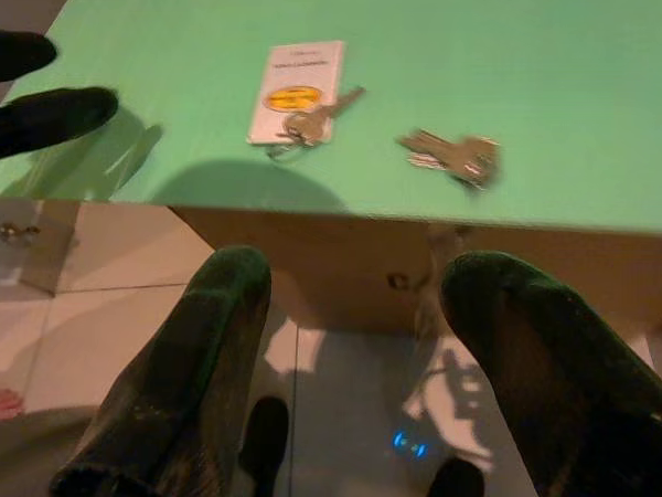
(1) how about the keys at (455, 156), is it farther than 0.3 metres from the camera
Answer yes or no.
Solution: no
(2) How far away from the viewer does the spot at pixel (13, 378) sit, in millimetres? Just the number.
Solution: 845
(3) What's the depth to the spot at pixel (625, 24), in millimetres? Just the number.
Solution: 222
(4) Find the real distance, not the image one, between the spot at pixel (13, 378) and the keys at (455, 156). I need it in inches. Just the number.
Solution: 37.9
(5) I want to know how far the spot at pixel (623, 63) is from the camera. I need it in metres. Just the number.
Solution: 0.213
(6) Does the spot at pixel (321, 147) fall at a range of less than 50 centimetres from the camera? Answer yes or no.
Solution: yes
